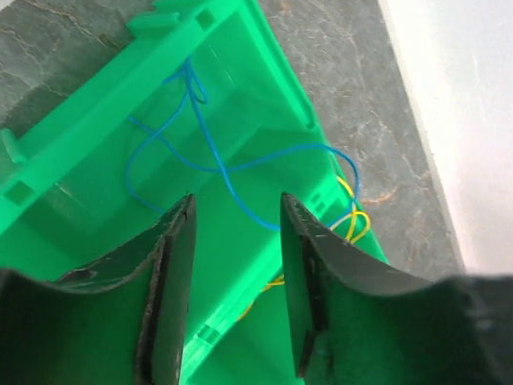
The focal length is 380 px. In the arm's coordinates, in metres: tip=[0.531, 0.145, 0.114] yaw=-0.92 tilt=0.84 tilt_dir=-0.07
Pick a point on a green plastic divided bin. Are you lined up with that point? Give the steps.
Green plastic divided bin: at (51, 206)
Where the gripper would land, going straight down: (143, 153)
Error right in the picture: about -0.053 m
Error up in the picture: about -0.021 m
Picture right, in the arm's axes = (cos(yaw), sin(yaw)) = (cos(-0.92), sin(-0.92)) = (0.606, -0.796)
Picture up, in the arm's axes = (-sin(yaw), cos(yaw)) = (0.796, 0.606)
Move = error right * picture right + error up * picture up = -0.053 * (0.606, -0.796) + (-0.021) * (0.796, 0.606) = (-0.049, 0.029) m
Target = tip + move = (0.531, 0.145) + (-0.049, 0.029) = (0.482, 0.174) m
Distance to move = sqrt((-0.049)^2 + 0.029^2) = 0.057 m
Lined up (within 0.02 m)? 0.057 >= 0.02, so no
